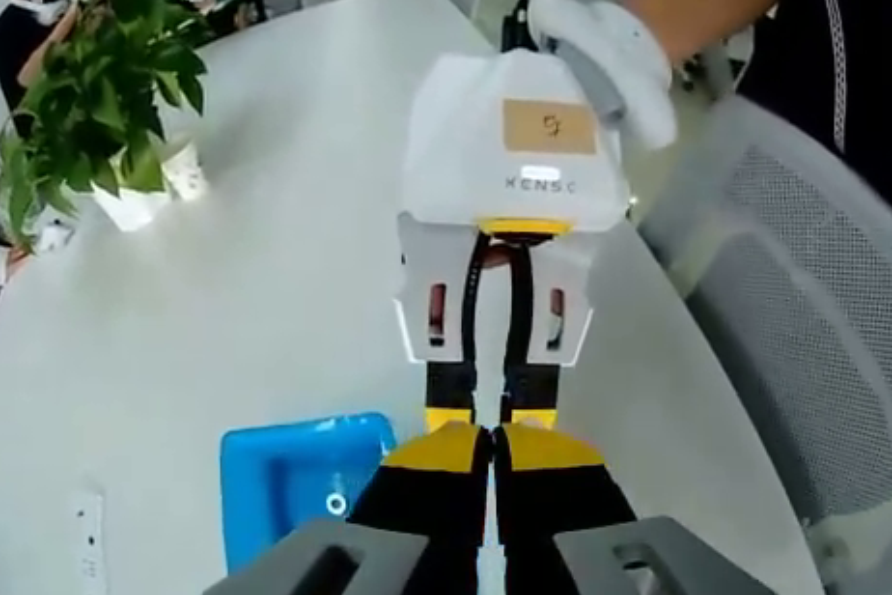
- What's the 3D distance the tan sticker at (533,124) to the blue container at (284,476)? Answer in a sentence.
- That's roughly 0.283 m.
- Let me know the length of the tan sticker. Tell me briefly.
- 0.025 m.
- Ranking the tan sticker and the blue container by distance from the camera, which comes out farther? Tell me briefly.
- The blue container, I'd say.
